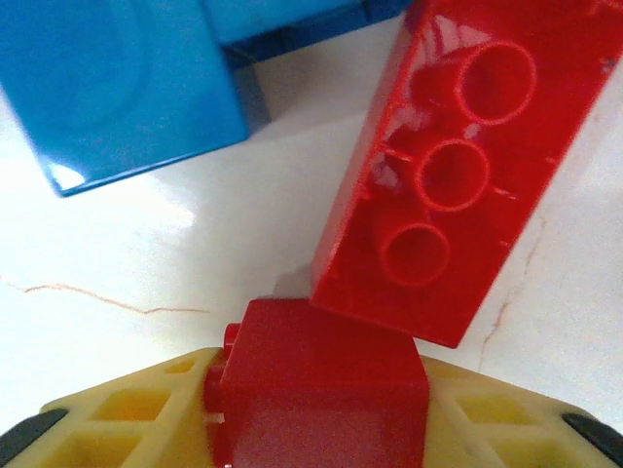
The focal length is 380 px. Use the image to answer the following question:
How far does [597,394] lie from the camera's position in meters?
0.109

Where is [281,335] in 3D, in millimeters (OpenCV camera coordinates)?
(-6, 22, 83)

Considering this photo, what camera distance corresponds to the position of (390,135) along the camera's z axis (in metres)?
0.064

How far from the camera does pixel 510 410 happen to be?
7.0 cm

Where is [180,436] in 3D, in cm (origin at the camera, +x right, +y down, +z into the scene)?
(-2.2, 3.4, 6.4)

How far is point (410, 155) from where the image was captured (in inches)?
2.61

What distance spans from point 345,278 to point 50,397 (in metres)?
0.100

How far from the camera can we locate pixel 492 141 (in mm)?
66

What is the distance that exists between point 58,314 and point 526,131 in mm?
117

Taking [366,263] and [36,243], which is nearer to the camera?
[366,263]

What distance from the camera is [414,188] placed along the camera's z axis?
0.068 meters

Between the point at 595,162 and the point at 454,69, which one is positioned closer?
the point at 454,69

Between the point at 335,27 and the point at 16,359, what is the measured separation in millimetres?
120

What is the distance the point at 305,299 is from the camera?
0.319ft

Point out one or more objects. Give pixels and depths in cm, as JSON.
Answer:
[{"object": "longer red brick", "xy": [458, 166], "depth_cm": 6.7}, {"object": "blue brick", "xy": [117, 88], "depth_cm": 5.3}]

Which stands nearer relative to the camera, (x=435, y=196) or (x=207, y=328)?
(x=435, y=196)

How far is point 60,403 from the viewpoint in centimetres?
6.6

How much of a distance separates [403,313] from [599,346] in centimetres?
6.8
